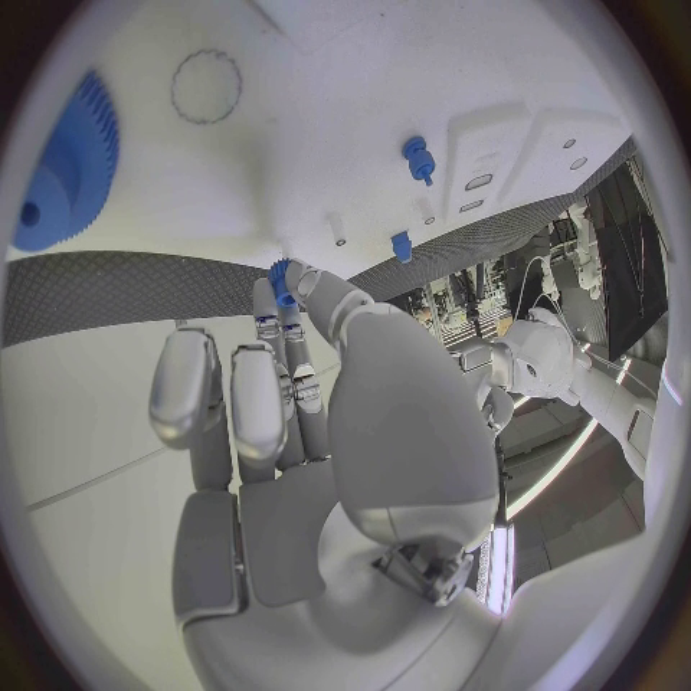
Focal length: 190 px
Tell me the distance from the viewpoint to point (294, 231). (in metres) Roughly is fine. It's about 0.13 m away.
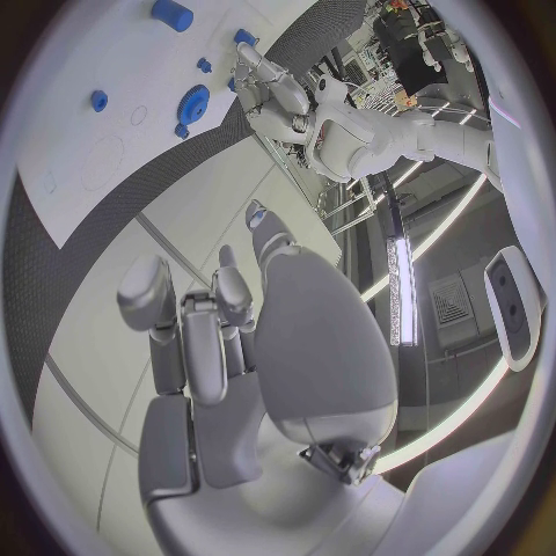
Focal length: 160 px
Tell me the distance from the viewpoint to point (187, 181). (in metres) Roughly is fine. It's about 0.88 m away.
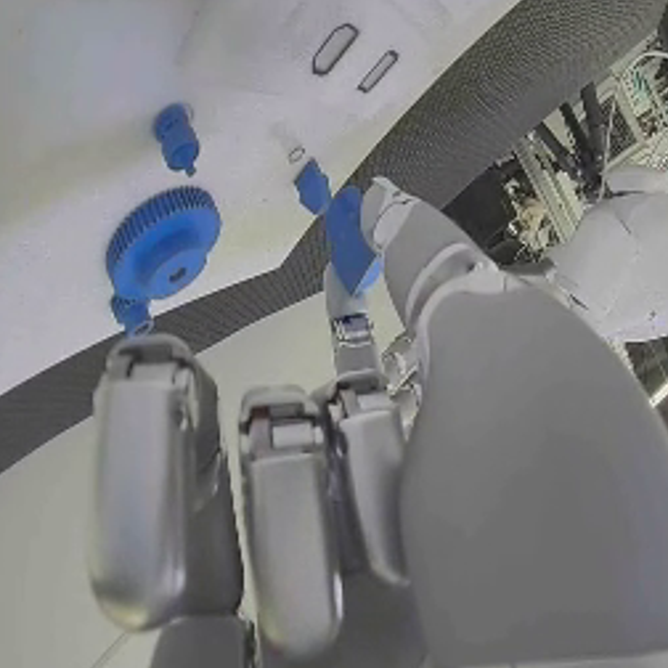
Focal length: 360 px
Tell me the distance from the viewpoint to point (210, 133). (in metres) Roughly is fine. It's about 0.15 m away.
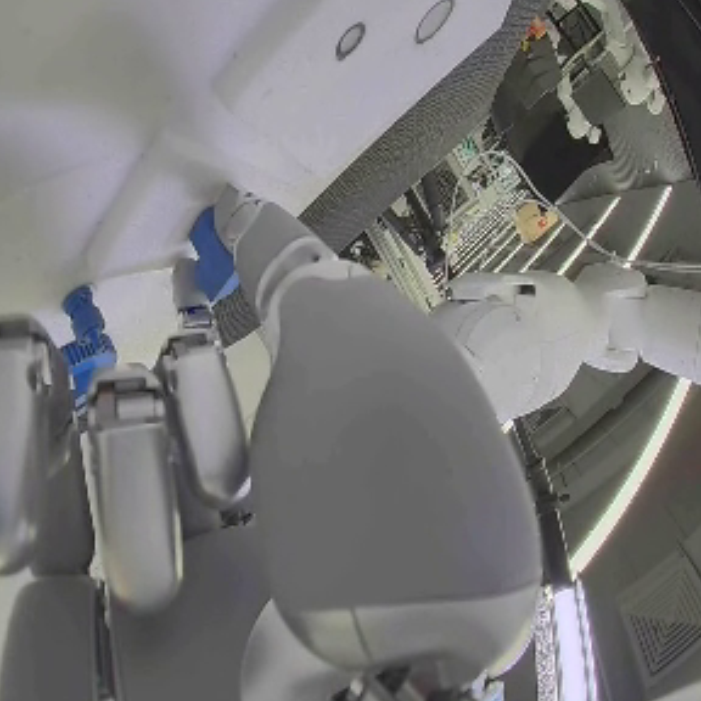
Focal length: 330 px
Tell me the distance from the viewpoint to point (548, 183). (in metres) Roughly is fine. It's about 2.98 m away.
